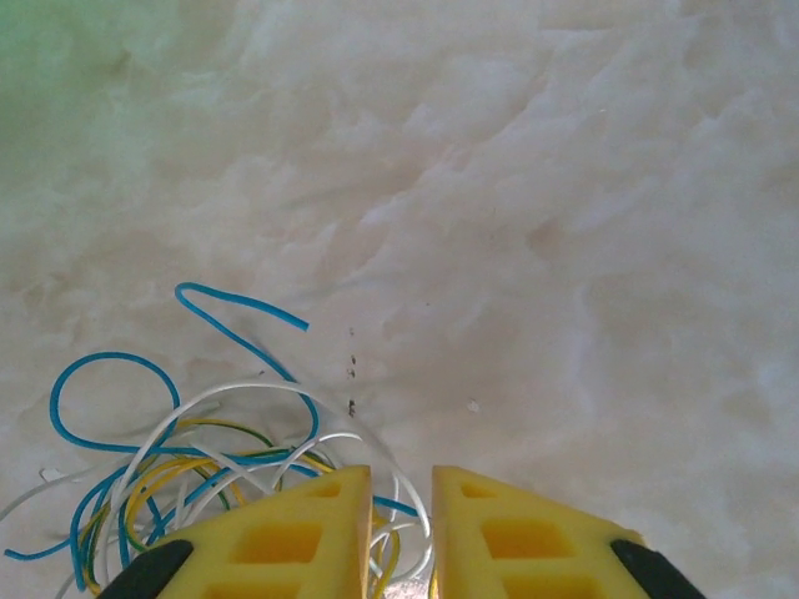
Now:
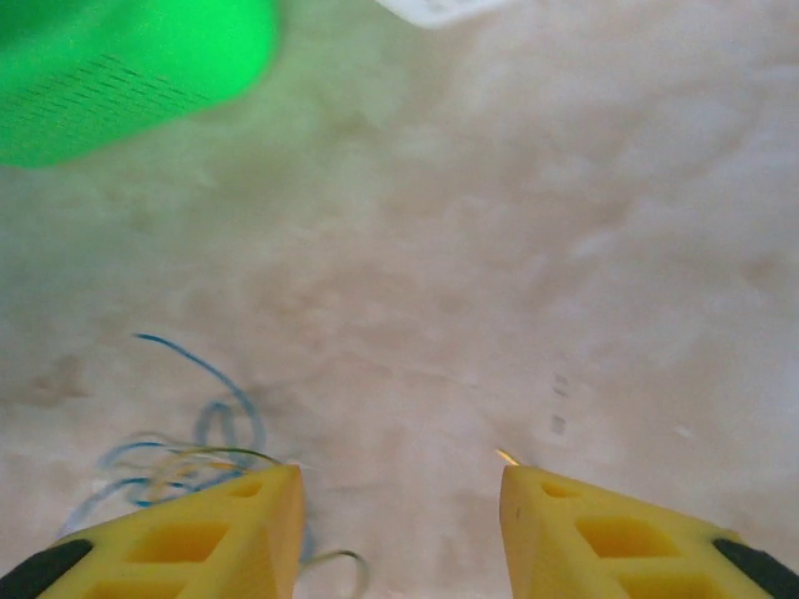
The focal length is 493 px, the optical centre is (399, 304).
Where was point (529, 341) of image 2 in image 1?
[320, 318]
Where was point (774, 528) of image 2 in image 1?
[550, 492]
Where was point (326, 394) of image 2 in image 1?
[94, 390]
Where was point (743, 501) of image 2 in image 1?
[525, 469]
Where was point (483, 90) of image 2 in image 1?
[268, 32]
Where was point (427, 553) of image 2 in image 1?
hidden
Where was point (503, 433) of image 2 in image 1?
[295, 420]
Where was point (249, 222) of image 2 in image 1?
out of view
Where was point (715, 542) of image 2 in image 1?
on the gripper
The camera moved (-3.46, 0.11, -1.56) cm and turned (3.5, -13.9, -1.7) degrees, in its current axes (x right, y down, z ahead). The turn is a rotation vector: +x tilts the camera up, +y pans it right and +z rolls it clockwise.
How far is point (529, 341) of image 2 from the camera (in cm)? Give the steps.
Same point in image 1: (320, 318)
Lens distortion: small
Without the rotation = (320, 318) rotated by (-3.5, 13.9, 1.7) degrees = (439, 348)
Shift in x = 439 - 529 = -90 px
Pixels from centre = 439 - 399 = 40 px
Depth = (focal length * move right - pixels from centre * move ahead) / shift = (493 * (-3.46) - 40 * (-1.56)) / (-90) = (-1705.78 - (-62.4)) / (-90) = -1643.38 / (-90) = 18.3 cm
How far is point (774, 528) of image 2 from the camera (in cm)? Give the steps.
Same point in image 1: (550, 492)
Lens distortion: small
Without the rotation = (550, 492) rotated by (-3.5, 13.9, 1.7) degrees = (694, 559)
Shift in x = 694 - 774 = -80 px
Pixels from centre = 694 - 399 = 295 px
Depth = (focal length * move right - pixels from centre * move ahead) / shift = (493 * (-3.46) - 295 * (-1.56)) / (-80) = (-1705.78 - (-460.2)) / (-80) = -1245.58 / (-80) = 15.6 cm
